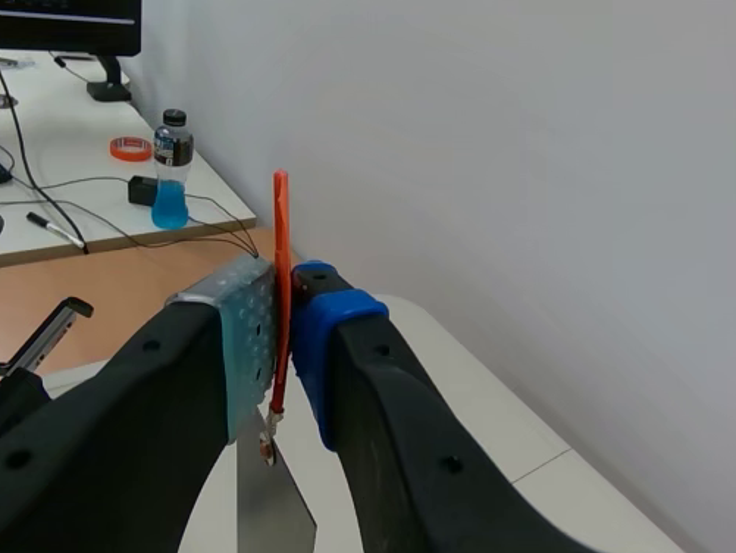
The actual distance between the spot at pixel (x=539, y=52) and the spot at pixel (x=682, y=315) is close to 0.322 m.
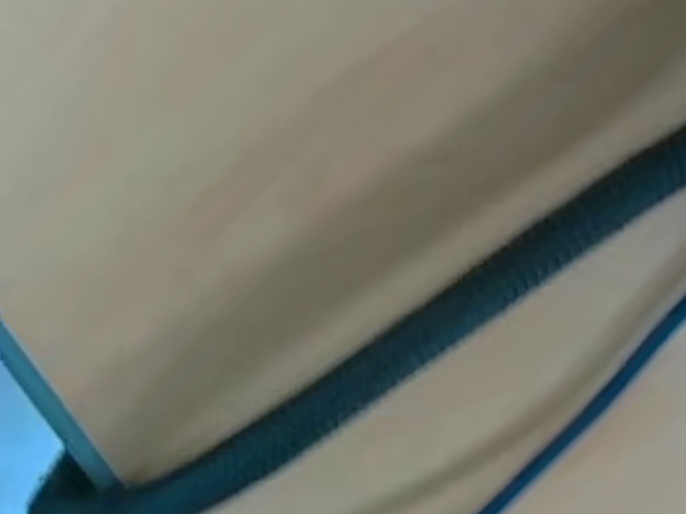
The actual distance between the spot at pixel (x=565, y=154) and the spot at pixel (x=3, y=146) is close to 0.145 m.
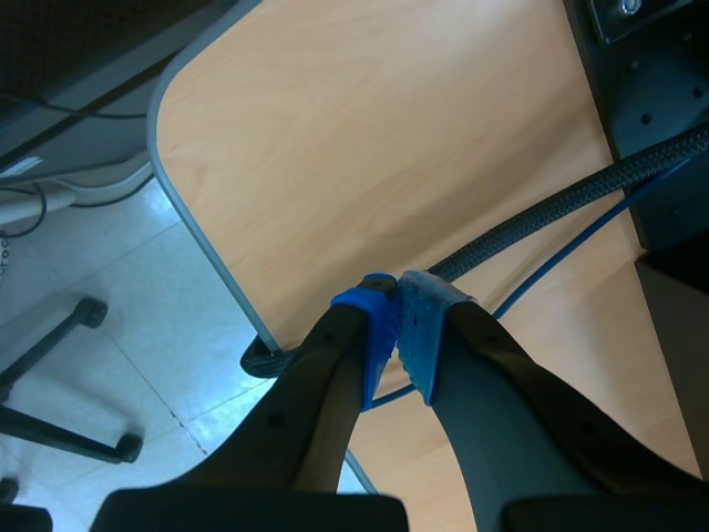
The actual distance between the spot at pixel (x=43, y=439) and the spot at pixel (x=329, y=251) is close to 1.103 m.
